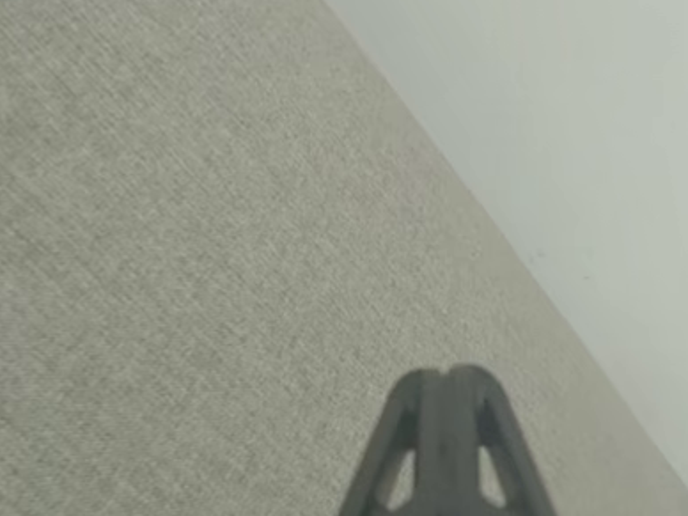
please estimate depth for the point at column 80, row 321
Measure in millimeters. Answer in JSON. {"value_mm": 212}
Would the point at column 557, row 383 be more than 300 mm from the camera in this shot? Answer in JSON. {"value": true}
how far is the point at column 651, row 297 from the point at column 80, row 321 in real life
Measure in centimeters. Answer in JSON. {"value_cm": 58.1}
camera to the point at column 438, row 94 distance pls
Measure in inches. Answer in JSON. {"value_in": 25.6}
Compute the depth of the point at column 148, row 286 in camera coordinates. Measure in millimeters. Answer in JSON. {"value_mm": 233}
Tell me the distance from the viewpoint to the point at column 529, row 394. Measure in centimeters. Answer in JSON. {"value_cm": 36.7}
